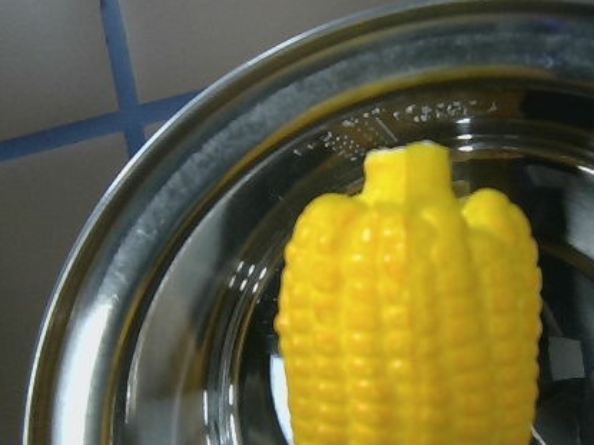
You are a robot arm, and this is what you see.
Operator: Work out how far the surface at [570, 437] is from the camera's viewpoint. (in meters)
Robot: 0.232m
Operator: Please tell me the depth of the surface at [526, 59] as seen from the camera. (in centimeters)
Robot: 16.0cm
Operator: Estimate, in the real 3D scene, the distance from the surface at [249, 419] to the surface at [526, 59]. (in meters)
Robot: 0.151m
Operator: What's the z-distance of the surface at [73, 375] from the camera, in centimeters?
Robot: 18.5cm
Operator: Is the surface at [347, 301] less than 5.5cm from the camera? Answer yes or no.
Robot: no
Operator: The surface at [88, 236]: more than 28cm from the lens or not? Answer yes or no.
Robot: no
